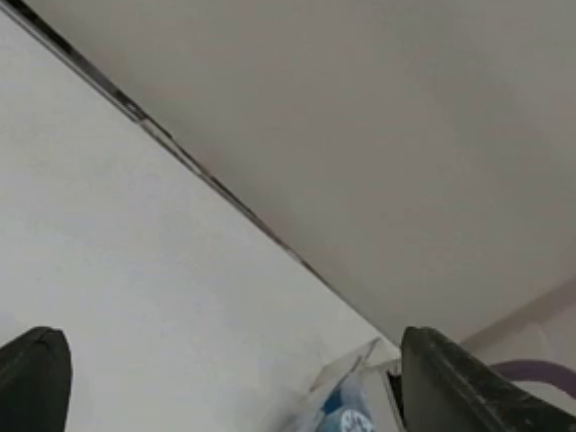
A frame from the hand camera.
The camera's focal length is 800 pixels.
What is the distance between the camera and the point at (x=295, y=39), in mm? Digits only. 732
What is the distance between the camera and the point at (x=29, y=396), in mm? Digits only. 120
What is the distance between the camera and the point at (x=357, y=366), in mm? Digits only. 666
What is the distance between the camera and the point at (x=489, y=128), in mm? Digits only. 833
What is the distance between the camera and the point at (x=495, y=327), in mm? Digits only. 1057
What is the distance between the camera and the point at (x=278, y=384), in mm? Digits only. 676
